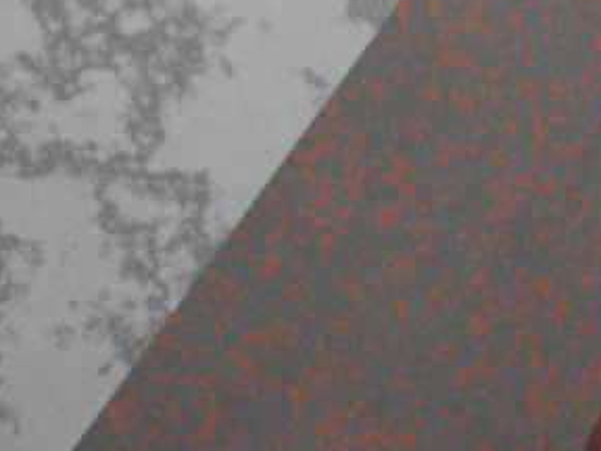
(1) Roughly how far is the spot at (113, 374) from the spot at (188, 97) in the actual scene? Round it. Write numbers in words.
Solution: Three inches
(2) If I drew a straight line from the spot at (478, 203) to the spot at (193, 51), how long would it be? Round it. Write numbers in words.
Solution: Three inches
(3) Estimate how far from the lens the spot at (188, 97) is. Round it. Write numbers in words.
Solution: Seven inches
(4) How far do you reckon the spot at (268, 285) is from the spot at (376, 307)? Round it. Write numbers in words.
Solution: One inch
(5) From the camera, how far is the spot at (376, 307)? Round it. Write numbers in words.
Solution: Seven inches
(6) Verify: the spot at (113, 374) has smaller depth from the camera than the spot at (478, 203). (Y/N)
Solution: N
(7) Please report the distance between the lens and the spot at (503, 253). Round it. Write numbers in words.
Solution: Six inches
